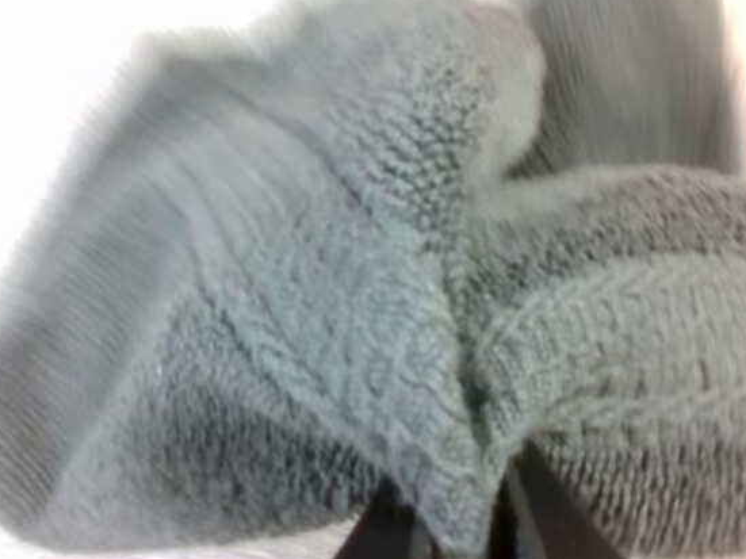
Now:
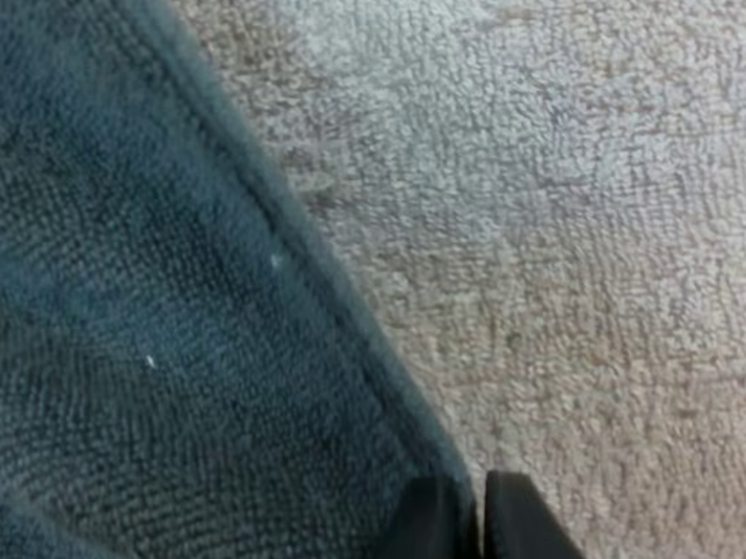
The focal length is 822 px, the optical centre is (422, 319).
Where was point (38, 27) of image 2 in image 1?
out of view
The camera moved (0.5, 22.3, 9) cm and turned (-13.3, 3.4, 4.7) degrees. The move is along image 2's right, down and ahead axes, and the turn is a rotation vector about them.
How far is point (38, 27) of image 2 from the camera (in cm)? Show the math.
In image 1: out of view, so can't triangulate
Depth ≈ 14.1 cm
